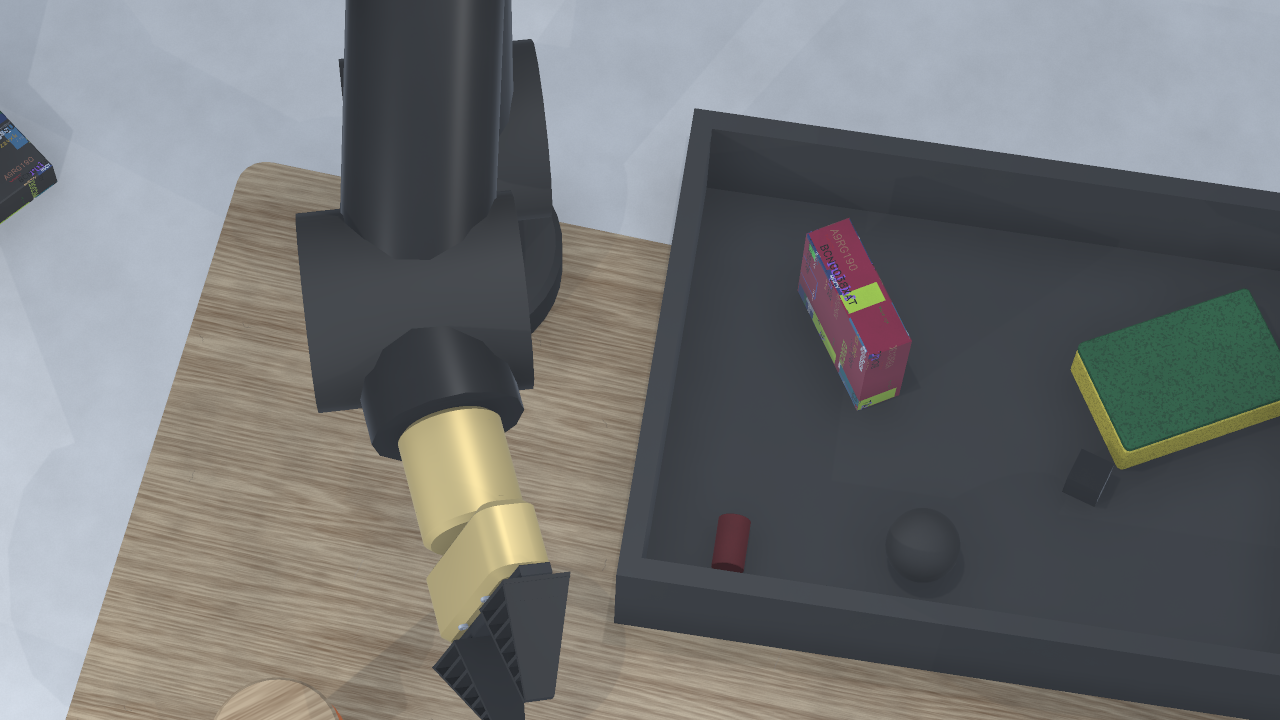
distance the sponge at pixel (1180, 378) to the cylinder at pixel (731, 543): 28 centimetres
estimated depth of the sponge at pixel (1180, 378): 178 centimetres
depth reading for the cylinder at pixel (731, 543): 174 centimetres
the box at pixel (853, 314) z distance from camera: 175 centimetres
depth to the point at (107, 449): 178 centimetres
